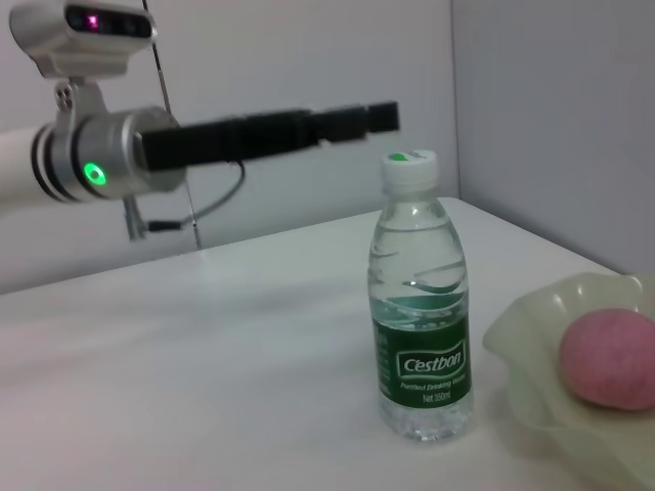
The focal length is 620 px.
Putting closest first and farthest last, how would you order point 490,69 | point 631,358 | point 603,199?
point 631,358 → point 603,199 → point 490,69

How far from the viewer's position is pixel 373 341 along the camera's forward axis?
1.674 feet

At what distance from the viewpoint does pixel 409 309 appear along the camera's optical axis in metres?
0.35

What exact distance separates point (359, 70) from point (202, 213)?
0.870ft

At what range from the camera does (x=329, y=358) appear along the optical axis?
0.49 meters

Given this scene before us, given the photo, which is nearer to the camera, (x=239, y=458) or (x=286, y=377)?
(x=239, y=458)

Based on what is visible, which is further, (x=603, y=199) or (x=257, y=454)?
(x=603, y=199)

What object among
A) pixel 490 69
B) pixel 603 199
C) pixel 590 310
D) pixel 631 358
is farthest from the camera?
pixel 490 69

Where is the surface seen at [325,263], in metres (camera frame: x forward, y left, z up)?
(0.674, 0.009, -0.018)

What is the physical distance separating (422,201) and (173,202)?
478 mm

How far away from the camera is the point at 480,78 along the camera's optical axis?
2.485 feet

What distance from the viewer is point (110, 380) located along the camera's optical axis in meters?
0.50

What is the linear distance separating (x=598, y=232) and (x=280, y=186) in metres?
0.38

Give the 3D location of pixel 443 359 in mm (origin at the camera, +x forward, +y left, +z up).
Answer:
(363, -64, -66)

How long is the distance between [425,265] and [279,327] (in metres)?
0.23

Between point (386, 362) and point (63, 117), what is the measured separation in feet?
0.81

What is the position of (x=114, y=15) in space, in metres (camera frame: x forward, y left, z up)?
(0.373, 0.131, 0.138)

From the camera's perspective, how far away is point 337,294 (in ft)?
1.97

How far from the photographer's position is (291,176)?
794 millimetres

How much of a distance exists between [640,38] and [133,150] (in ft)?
1.31

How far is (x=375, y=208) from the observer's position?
2.783 ft

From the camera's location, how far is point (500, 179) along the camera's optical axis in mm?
764
